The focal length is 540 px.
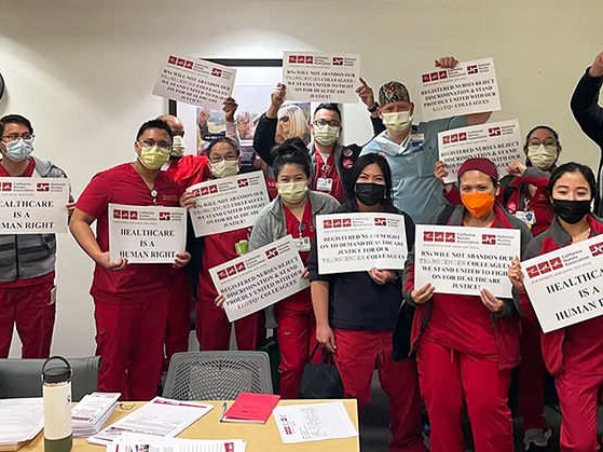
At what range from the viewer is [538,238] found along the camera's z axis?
7.73 ft

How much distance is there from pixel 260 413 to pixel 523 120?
365cm

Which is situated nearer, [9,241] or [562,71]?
[9,241]

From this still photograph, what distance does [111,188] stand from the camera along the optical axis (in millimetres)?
3150

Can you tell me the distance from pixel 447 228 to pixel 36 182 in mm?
2358

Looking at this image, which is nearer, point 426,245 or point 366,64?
point 426,245

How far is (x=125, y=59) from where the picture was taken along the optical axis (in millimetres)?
4744

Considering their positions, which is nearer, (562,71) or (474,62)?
(474,62)

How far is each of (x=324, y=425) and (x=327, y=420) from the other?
0.14 feet

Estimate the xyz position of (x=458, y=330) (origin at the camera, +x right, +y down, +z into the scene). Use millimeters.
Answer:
(734, 488, 2486)

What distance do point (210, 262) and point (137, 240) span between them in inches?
18.1

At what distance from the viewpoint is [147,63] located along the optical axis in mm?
4740

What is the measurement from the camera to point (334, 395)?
10.1 feet

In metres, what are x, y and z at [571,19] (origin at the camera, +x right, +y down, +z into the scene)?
(2.27, -1.74, 4.41)

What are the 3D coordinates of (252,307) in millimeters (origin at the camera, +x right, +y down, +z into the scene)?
(-260, 445, 2994)

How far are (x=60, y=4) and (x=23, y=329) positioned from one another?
2.81m

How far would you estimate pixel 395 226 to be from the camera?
9.13 feet

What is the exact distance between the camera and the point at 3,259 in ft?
11.1

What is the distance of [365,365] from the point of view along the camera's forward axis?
2822 mm

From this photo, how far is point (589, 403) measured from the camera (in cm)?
230

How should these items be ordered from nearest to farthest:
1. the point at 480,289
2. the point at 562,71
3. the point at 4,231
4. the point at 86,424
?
the point at 86,424, the point at 480,289, the point at 4,231, the point at 562,71

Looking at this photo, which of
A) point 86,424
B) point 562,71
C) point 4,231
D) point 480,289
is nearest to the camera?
point 86,424

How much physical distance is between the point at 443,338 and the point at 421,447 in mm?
748
